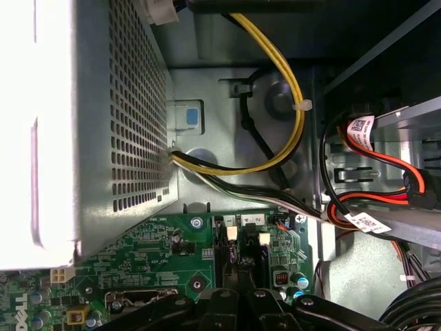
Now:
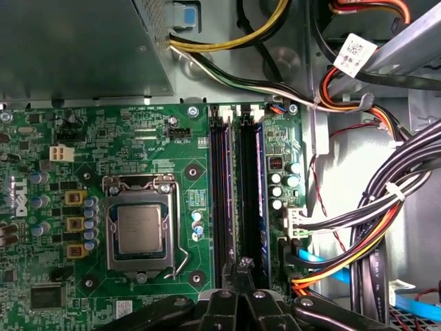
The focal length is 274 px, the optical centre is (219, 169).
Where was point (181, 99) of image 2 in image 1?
[184, 206]
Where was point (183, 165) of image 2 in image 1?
[187, 278]
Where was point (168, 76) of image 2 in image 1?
[171, 202]
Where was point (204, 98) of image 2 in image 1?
[208, 204]
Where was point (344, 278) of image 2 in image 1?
out of view
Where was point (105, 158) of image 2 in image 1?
[108, 271]
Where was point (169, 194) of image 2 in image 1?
hidden
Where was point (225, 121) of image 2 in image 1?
[230, 237]
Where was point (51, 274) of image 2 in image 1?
out of view
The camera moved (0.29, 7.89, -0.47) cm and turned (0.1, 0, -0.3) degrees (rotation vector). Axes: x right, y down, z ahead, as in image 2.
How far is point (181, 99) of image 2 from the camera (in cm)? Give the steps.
Same point in image 1: (184, 206)
Lens distortion: small
Corrected for the turn = (184, 206) rotated by (-0.1, 0, 0.3) degrees = (184, 206)
Shift in y = 206 - 99 = 107 px
Pixels from centre = 206 - 169 = 37 px
Depth = (focal length * move down - pixels from centre * move ahead) / shift = (274 * 7.89 - 37 * (-0.47)) / 107 = (2161.86 - (-17.39)) / 107 = 2179.25 / 107 = 20.4 cm
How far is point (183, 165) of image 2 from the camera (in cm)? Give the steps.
Same point in image 1: (187, 278)
Lens distortion: small
Corrected for the turn = (187, 278) rotated by (-0.1, 0, 0.3) degrees = (186, 278)
Shift in y = 278 - 165 = 113 px
Pixels from centre = 278 - 169 = 109 px
Depth = (focal length * move down - pixels from centre * move ahead) / shift = (274 * 7.89 - 109 * (-0.47)) / 113 = (2161.86 - (-51.23)) / 113 = 2213.09 / 113 = 19.6 cm
